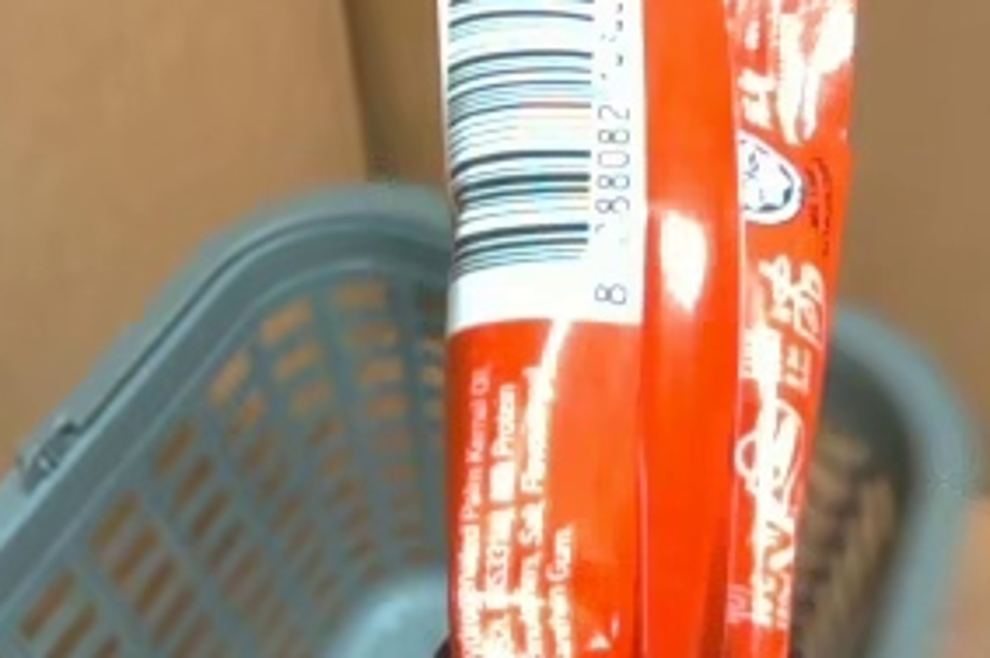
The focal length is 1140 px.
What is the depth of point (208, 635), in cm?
48.5
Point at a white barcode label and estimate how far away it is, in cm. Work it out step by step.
Location: (540, 15)
Edges: (448, 138), (640, 135)
Apparent span = sqrt((640 - 448)^2 + (138 - 135)^2) = 192 px
Actual span: about 1.2 cm
Distance from the camera = focal length * actual span / apparent span = 1140 * 1.2 / 192 = 7.1 cm
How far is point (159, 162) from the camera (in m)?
0.540
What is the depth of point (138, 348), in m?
0.414
